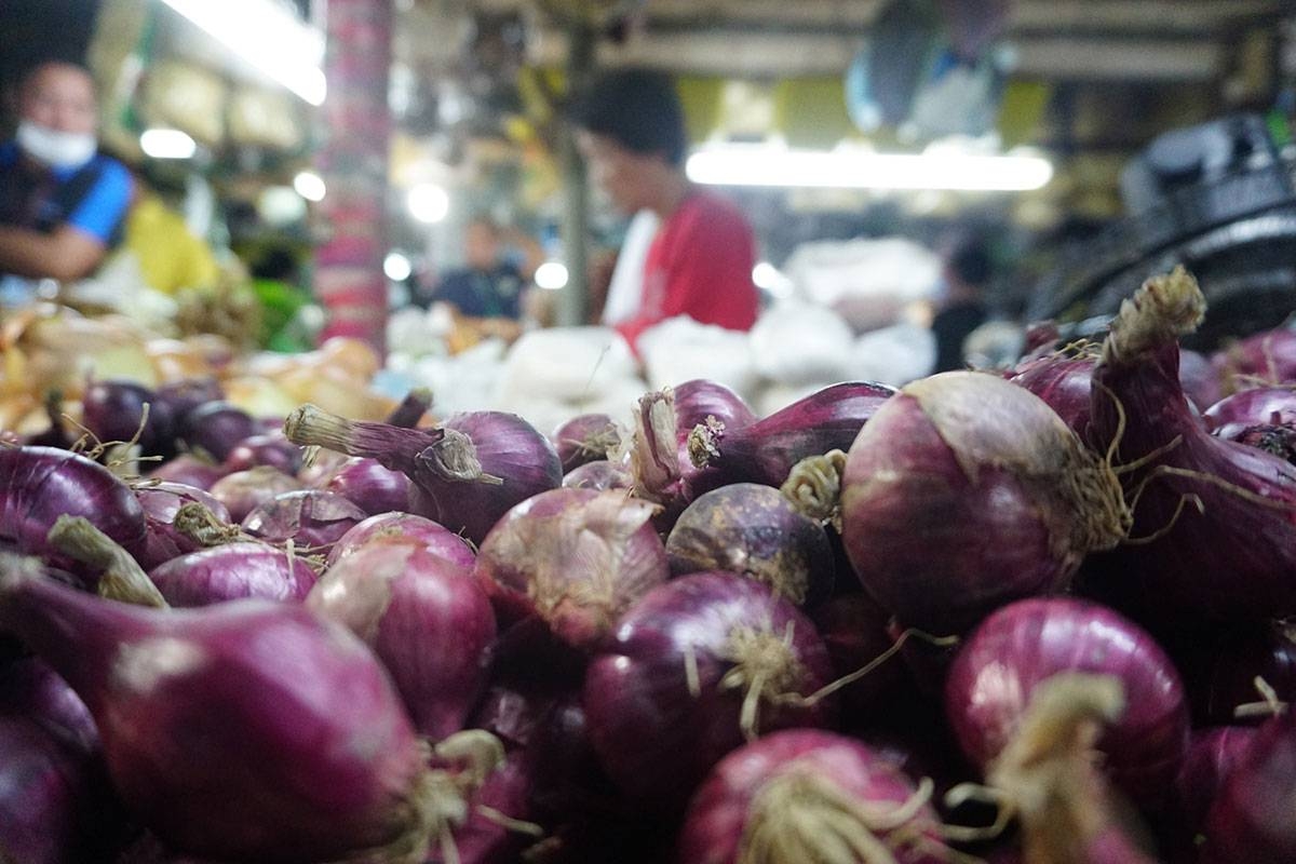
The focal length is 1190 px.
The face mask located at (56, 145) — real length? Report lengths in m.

Around 0.171 m.

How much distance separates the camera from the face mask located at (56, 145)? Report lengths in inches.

Around 101.6 in.

